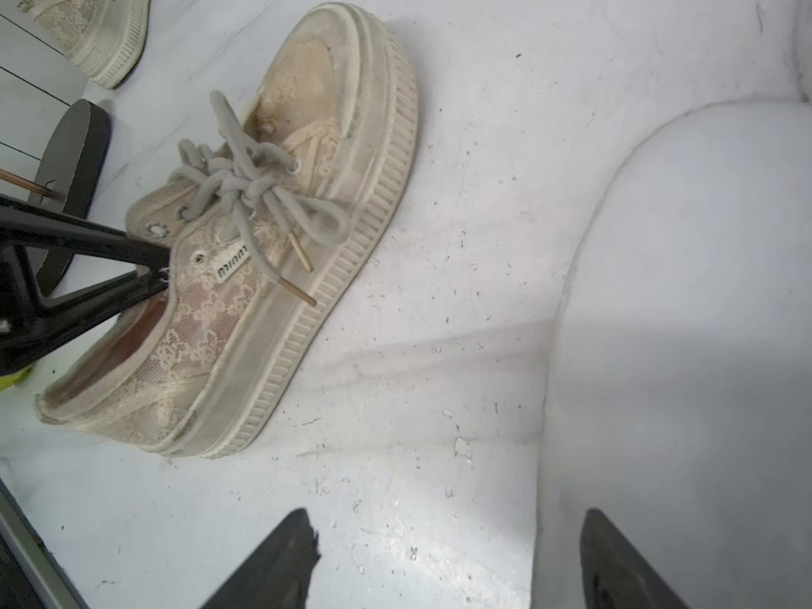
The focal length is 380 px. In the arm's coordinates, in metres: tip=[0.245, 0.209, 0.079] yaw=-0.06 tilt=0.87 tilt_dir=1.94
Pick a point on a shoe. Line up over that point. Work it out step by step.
Shoe: pixel (177, 385)
Where the gripper would land: (520, 498)
Gap right in the image: about -0.151 m
Gap up in the image: about 0.042 m
Image right, in the arm's axes = (cos(yaw), sin(yaw)) = (cos(-0.06), sin(-0.06)) = (0.998, -0.060)
Image up, in the arm's axes = (-sin(yaw), cos(yaw)) = (0.060, 0.998)
Move = gap right * image right + gap up * image up = -0.151 * (0.998, -0.060) + 0.042 * (0.060, 0.998) = (-0.148, 0.051) m
New position = tip + move = (0.245, 0.209) + (-0.148, 0.051) = (0.097, 0.260) m
Distance to move = sqrt((-0.148)^2 + 0.051^2) = 0.157 m
Lined up before moving (within 0.02 m)? 0.157 >= 0.02, so no
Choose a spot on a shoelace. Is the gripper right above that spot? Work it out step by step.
Shoelace: pixel (230, 179)
Where the gripper would land: (520, 498)
Gap right in the image: about -0.115 m
Gap up in the image: about 0.130 m
Image right, in the arm's axes = (cos(yaw), sin(yaw)) = (cos(-0.06), sin(-0.06)) = (0.998, -0.060)
Image up, in the arm's axes = (-sin(yaw), cos(yaw)) = (0.060, 0.998)
Move = gap right * image right + gap up * image up = -0.115 * (0.998, -0.060) + 0.130 * (0.060, 0.998) = (-0.107, 0.137) m
New position = tip + move = (0.245, 0.209) + (-0.107, 0.137) = (0.138, 0.346) m
Distance to move = sqrt((-0.107)^2 + 0.137^2) = 0.174 m
Lined up (within 0.02 m)? 0.174 >= 0.02, so no
